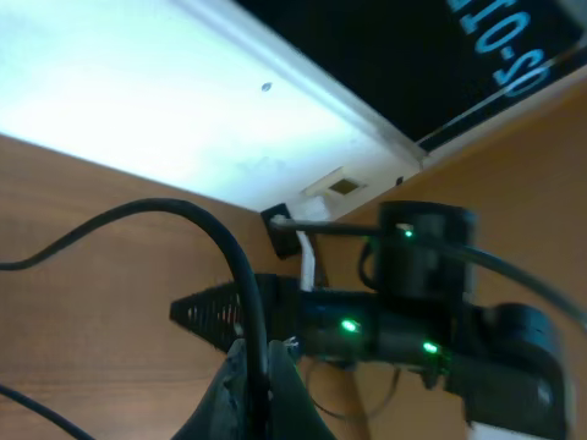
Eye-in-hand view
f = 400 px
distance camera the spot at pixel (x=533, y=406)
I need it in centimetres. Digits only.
24.7

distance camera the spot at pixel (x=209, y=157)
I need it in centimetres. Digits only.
81.4

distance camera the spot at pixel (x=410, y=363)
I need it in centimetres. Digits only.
29.2

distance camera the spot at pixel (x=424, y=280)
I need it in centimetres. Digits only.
28.4

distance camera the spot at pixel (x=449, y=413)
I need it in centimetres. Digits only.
90.7

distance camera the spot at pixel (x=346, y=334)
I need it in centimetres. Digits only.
29.2

